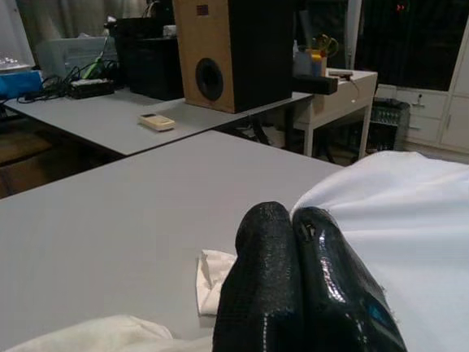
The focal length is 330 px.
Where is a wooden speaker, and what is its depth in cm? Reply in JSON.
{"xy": [236, 42], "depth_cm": 83.2}
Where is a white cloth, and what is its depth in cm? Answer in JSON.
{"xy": [215, 264], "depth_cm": 35.0}
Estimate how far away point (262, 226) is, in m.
0.08
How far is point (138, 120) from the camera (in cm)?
84.6
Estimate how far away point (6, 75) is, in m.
1.04
